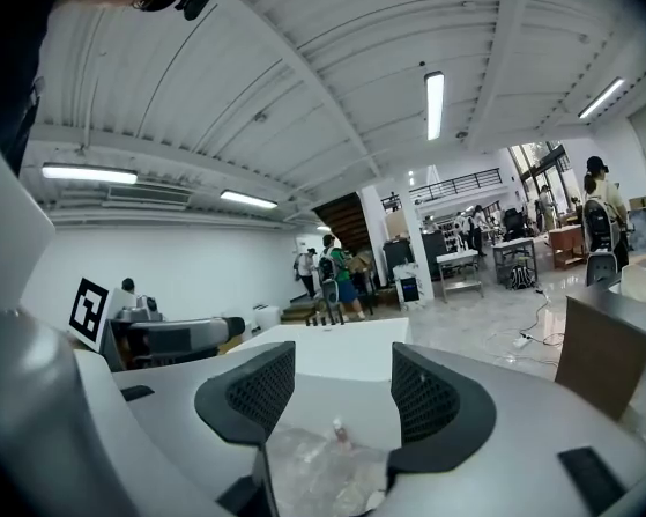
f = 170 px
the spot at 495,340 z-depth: 1.16m
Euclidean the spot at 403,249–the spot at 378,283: 1.01m
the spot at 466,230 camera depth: 3.13m
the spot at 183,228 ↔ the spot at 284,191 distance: 2.11m
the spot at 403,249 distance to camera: 3.47m
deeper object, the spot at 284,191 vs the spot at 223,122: the spot at 284,191
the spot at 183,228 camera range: 2.91m
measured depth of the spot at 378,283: 3.93m
